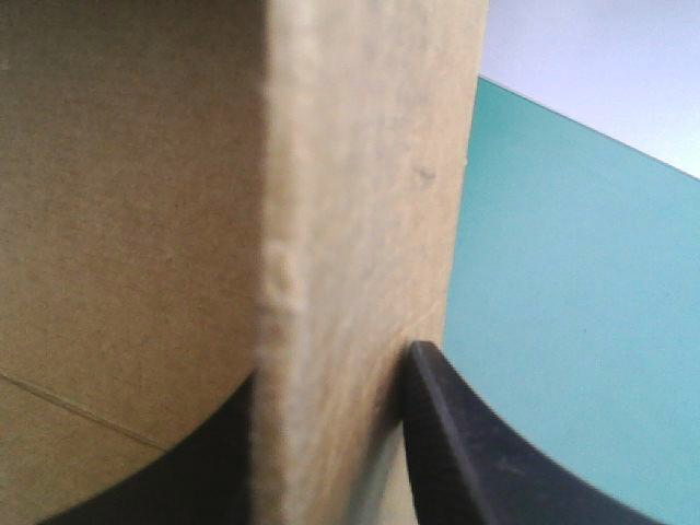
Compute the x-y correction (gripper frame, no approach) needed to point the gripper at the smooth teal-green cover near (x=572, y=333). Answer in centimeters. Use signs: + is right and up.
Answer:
19.5, -17.6
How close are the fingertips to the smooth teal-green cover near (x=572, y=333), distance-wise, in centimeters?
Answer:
41.1
